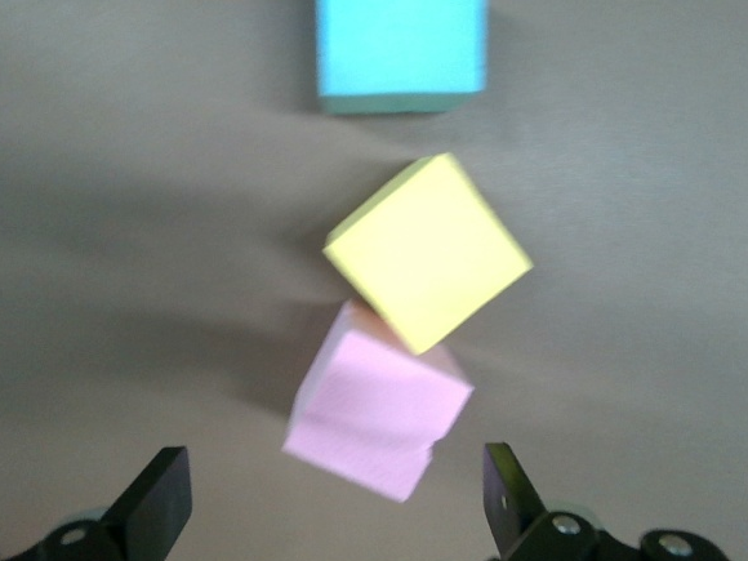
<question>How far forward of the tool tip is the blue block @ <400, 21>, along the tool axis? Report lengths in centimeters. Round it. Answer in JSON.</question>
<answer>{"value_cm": 4}</answer>
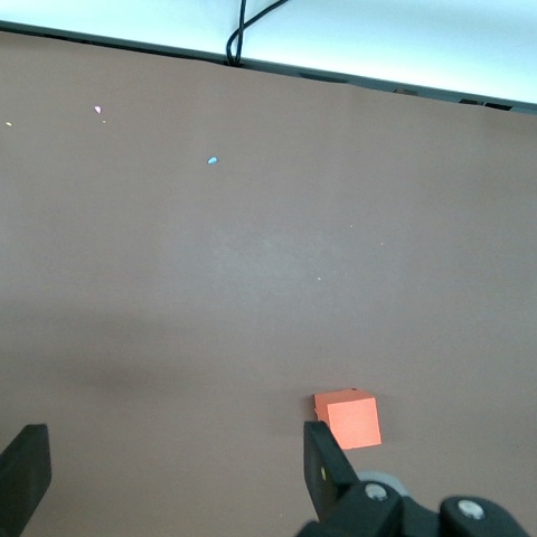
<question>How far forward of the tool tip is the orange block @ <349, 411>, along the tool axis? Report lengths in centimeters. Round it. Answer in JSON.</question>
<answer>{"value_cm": 35}</answer>
